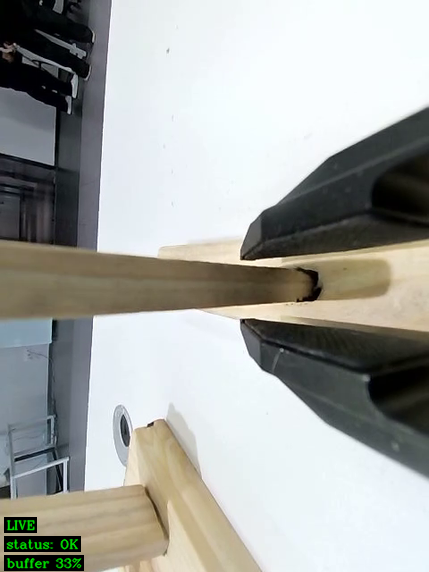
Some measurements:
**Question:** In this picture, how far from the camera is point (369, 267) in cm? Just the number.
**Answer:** 9

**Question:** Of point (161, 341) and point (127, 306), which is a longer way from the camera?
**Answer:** point (161, 341)

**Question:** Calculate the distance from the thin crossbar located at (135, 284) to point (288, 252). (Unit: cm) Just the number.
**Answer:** 5

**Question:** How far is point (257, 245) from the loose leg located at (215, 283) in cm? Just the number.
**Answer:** 2

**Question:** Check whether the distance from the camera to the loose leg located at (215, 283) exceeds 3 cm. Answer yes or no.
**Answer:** Yes.

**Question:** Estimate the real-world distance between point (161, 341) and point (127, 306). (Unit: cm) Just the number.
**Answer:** 16

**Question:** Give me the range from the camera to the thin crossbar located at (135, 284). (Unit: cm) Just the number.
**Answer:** 6

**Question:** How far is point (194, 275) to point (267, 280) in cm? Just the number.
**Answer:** 3

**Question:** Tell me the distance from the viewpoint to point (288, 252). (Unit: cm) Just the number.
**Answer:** 8

